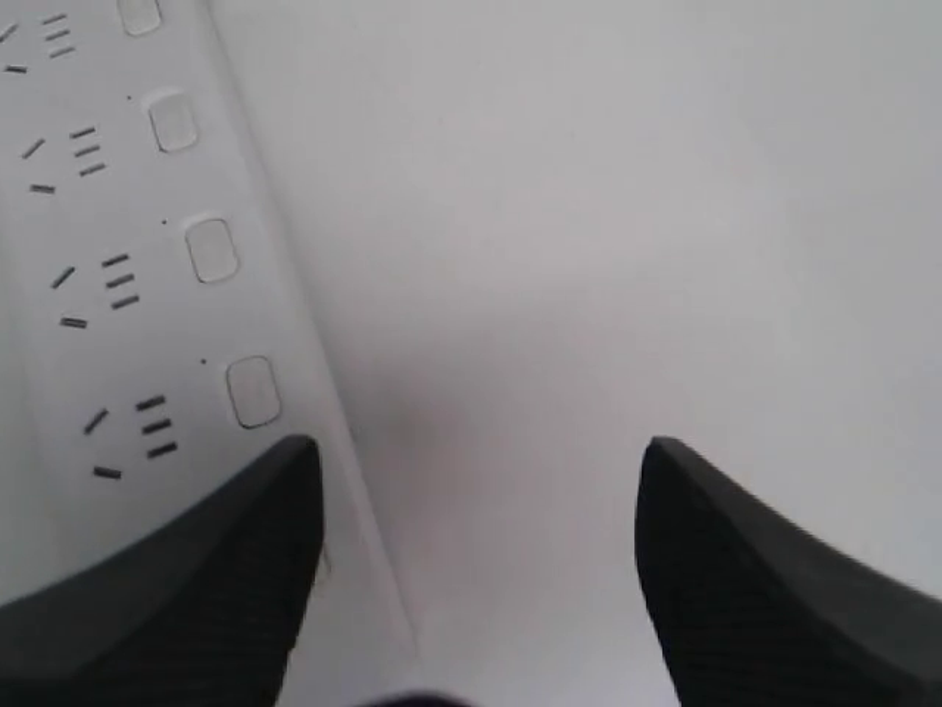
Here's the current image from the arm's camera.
the power strip near x=174, y=357 distance along gripper axis: 74 millimetres
the power strip near x=174, y=357 left/right from fingers: 77 millimetres to the left
